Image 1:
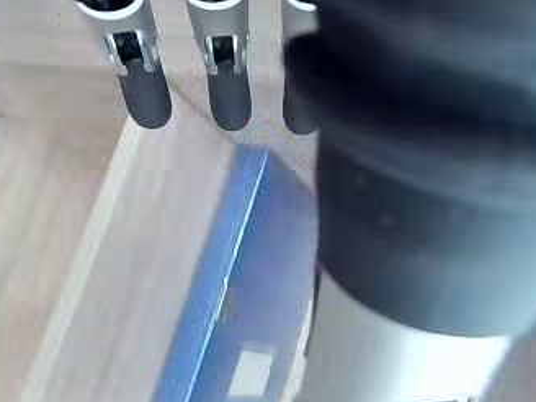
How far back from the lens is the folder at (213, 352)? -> 17.1 in
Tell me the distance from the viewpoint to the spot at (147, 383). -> 16.6 in
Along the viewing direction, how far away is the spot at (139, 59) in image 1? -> 5.9 in
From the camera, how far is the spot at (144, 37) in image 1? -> 5.6 in
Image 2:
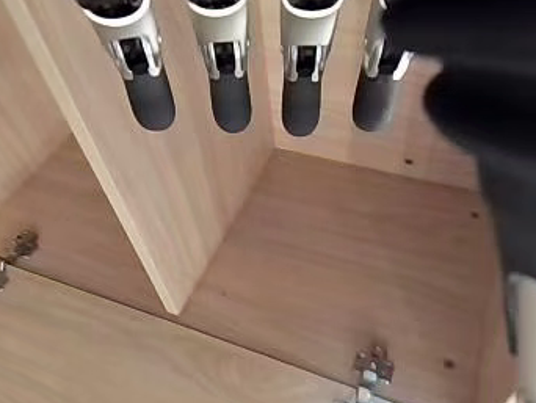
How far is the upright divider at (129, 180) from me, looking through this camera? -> 17.3 in
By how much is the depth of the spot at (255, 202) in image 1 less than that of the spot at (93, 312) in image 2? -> 7.6 in
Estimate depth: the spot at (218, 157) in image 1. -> 17.8 in
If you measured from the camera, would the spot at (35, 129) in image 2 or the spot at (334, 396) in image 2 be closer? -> the spot at (334, 396) in image 2
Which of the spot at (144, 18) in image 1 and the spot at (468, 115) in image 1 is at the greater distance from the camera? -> the spot at (144, 18) in image 1
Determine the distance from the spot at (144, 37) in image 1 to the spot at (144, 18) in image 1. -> 0.3 in
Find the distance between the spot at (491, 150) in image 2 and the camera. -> 3.5 in
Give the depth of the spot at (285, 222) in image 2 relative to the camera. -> 27.6 in
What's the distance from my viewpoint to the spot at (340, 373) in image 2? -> 21.6 in
